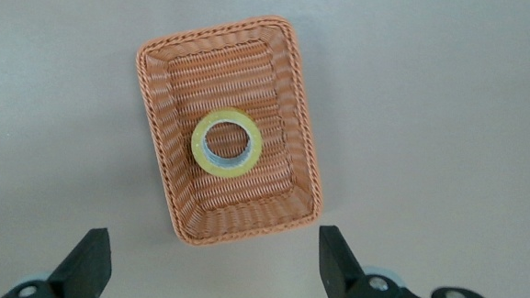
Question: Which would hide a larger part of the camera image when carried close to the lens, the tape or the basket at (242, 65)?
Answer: the basket

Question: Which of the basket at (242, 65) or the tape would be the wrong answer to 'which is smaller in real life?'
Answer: the basket

